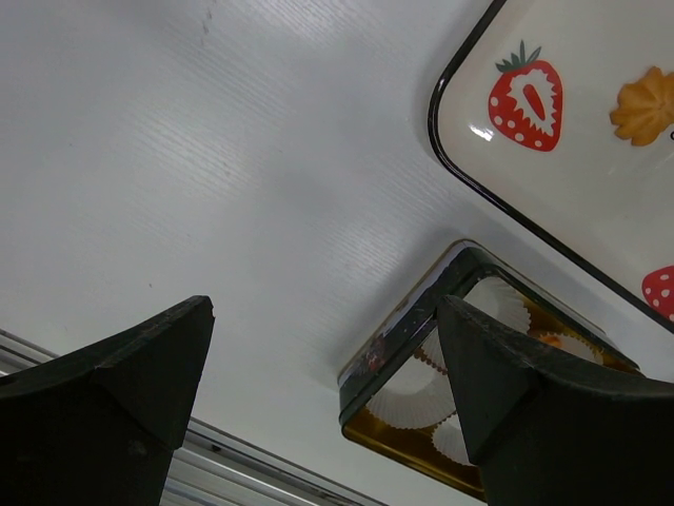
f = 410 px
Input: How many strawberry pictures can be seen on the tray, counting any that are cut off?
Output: Two strawberry pictures can be seen, one of them cut off by the photo's edge.
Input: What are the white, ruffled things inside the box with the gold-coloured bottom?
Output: They are pleated paper cups, like the liners used for cookies or sweets.
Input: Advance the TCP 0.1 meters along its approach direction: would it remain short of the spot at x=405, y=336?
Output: no
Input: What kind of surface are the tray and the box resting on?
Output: A plain white, flat surface
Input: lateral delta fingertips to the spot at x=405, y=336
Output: right 0.052 meters
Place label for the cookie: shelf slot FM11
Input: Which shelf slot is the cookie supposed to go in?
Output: Slot FM11
